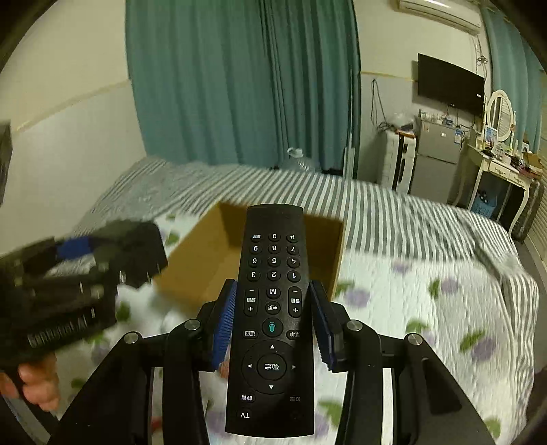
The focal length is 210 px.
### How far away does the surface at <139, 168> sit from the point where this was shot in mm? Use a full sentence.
Measured from the camera, the surface at <139, 168> is 813 mm away.

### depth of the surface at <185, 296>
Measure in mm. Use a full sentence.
The z-distance from the camera to the surface at <185, 296> is 223 mm.

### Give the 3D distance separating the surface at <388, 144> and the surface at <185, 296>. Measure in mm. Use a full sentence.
Between the surface at <388, 144> and the surface at <185, 296>, the distance is 1744 mm.

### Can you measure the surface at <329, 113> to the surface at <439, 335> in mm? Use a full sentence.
The actual distance between the surface at <329, 113> and the surface at <439, 335> is close to 2173 mm.

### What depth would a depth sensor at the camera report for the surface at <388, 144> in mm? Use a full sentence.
The distance between the lens and the surface at <388, 144> is 1411 mm.

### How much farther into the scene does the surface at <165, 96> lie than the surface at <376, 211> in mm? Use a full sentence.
How much farther the surface at <165, 96> is than the surface at <376, 211> from the camera: 477 mm.

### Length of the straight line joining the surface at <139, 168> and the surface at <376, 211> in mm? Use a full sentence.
Measured in 3D, the distance from the surface at <139, 168> to the surface at <376, 211> is 970 mm.

